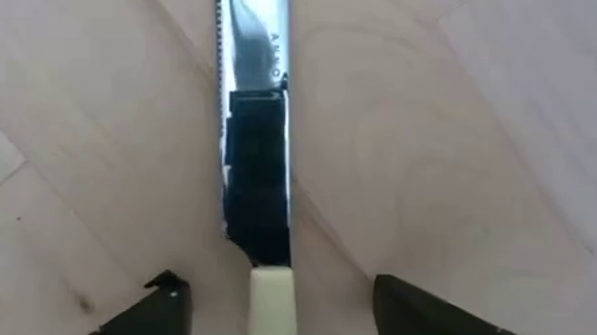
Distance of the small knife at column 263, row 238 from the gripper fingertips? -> approx 1.8 cm
